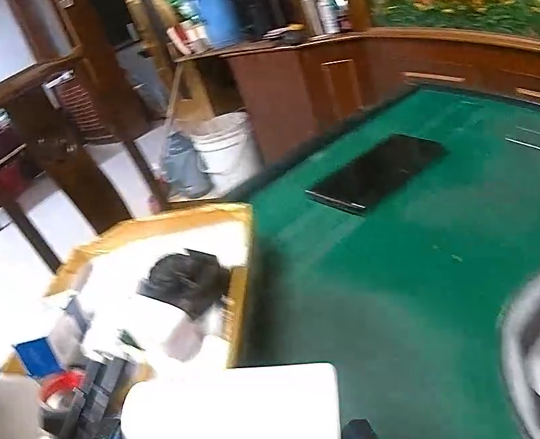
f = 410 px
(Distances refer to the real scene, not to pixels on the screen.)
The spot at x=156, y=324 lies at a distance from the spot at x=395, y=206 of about 24 cm.
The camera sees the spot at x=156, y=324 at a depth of 26 cm.
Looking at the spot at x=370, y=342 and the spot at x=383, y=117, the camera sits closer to the spot at x=370, y=342.
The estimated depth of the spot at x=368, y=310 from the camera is 28 cm.
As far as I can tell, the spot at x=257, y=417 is 9 cm from the camera.
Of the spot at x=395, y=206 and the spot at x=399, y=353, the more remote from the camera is the spot at x=395, y=206.
